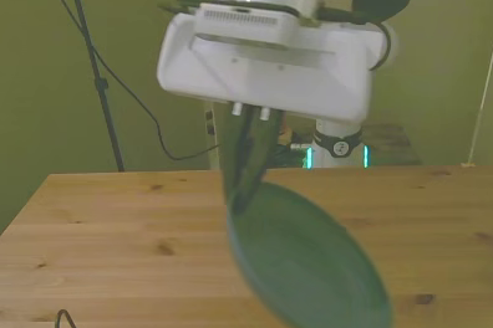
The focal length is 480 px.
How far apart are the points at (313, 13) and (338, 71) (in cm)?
5.7
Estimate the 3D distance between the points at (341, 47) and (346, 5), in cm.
12.9
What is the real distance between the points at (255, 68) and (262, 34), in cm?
3.1
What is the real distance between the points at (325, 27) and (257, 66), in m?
0.07
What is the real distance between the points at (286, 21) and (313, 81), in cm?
5.6
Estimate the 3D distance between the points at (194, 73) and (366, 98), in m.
0.16
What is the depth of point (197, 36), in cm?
44.2
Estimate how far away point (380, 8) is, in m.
0.49
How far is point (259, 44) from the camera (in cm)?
42.4
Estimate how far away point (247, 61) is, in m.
0.42
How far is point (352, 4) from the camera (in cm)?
49.7
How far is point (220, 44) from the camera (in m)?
0.43
